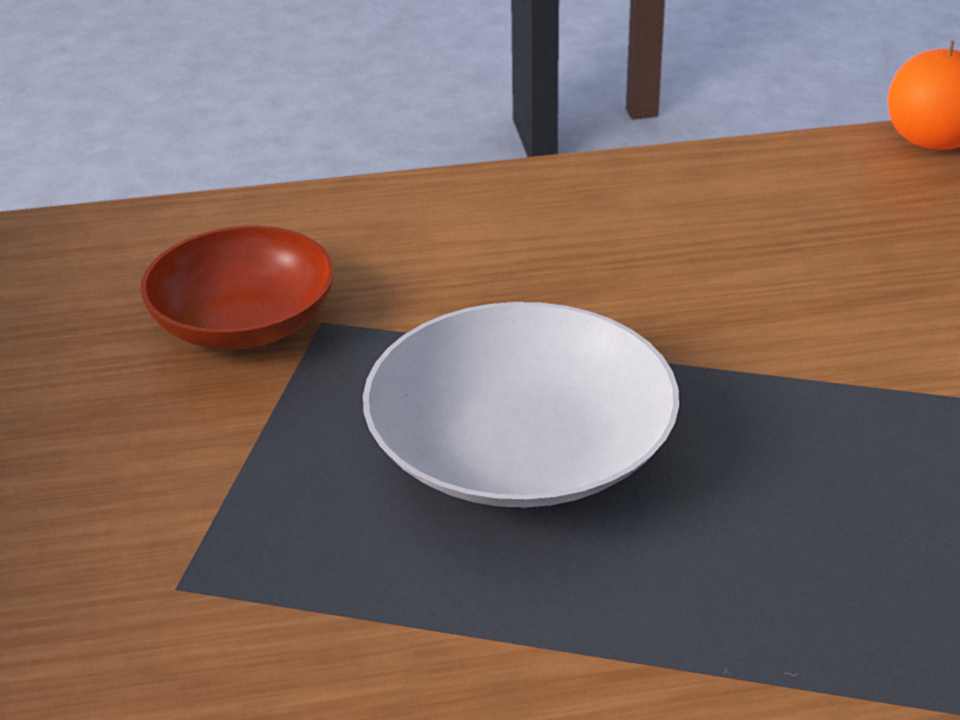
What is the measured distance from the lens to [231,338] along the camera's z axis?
0.790 meters

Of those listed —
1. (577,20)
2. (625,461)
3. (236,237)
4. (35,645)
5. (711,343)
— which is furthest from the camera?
(577,20)

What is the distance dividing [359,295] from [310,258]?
3.7 centimetres

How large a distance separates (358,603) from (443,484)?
6.9 cm

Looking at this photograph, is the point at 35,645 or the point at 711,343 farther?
the point at 711,343

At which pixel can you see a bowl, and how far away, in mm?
(521, 403), 772 mm

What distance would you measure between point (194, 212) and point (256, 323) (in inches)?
5.84

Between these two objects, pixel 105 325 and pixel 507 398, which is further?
pixel 105 325

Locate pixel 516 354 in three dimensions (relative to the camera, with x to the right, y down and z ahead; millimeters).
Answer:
(20, -3, 793)

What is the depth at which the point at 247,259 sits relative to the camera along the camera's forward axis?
2.877ft

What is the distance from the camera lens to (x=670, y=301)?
0.853 m

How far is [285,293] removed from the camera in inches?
33.95

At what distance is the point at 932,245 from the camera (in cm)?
89.5

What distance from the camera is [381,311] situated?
2.796 feet

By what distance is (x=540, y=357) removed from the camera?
79.1cm

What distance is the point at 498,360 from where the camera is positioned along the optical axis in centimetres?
79.1

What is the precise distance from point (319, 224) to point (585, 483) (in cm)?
31.1

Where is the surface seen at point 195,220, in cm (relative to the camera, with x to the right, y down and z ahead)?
(-18.9, -9.3, 94.2)
